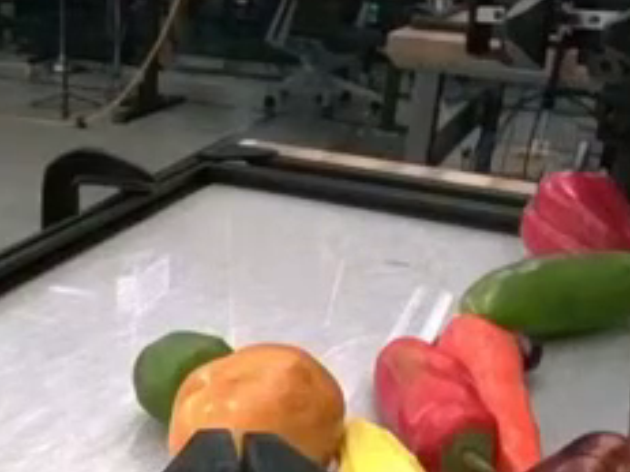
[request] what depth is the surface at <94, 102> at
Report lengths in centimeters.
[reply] 465.6
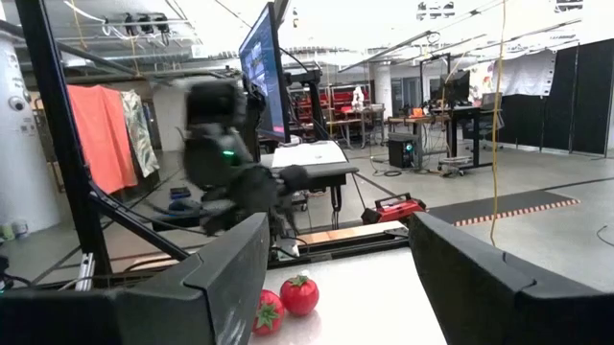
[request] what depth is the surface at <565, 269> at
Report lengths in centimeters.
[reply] 226.8
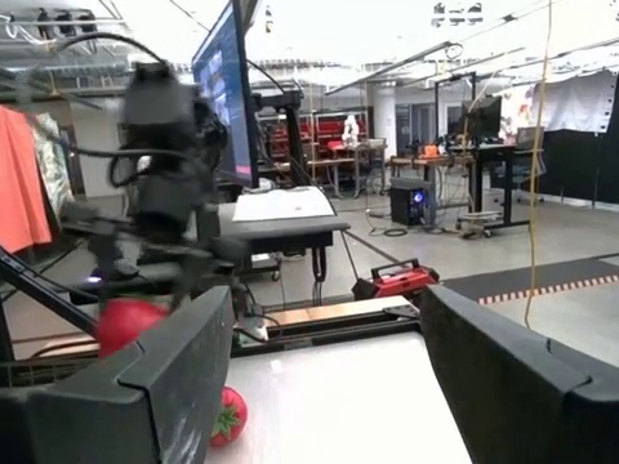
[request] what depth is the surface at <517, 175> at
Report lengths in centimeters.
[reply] 547.0
